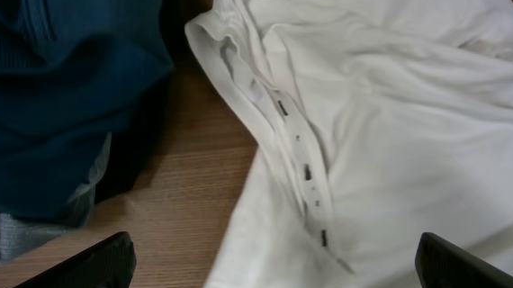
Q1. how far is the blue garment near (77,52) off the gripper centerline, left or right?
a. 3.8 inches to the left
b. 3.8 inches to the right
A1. a

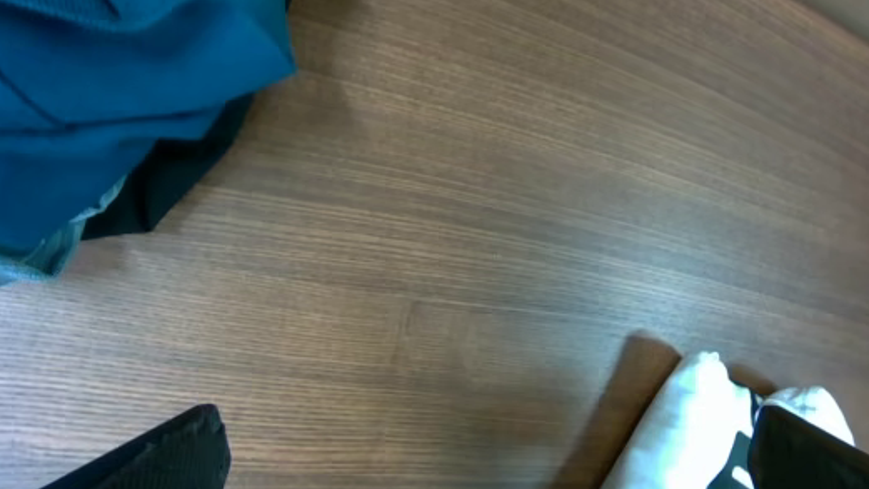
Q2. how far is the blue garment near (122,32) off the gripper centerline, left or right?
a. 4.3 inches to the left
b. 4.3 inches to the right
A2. a

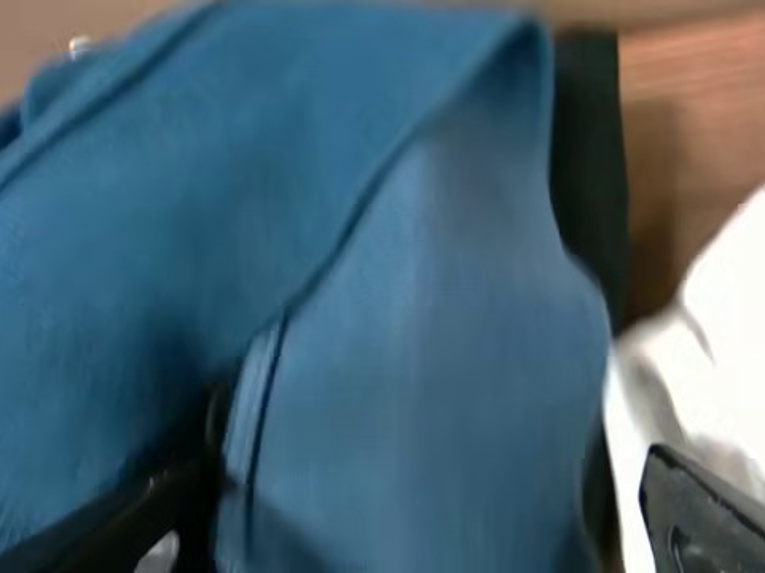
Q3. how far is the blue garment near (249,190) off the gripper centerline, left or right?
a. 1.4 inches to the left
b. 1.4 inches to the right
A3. a

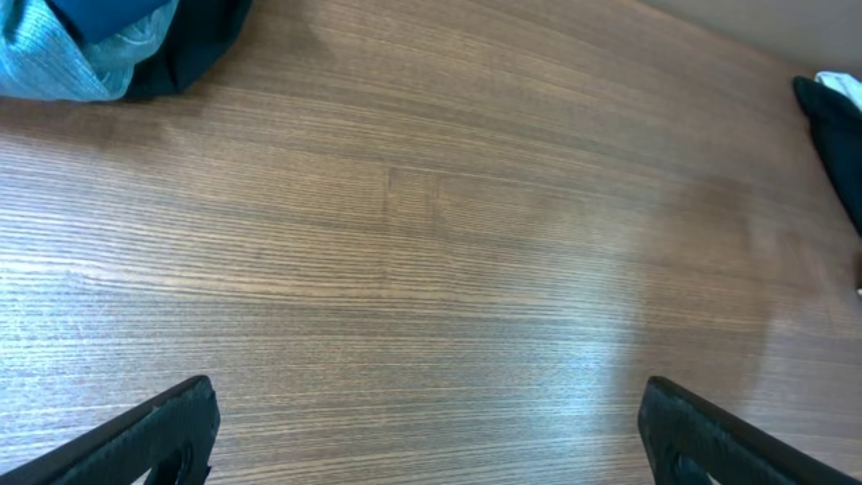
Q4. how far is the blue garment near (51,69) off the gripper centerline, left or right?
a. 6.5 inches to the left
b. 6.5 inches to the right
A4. a

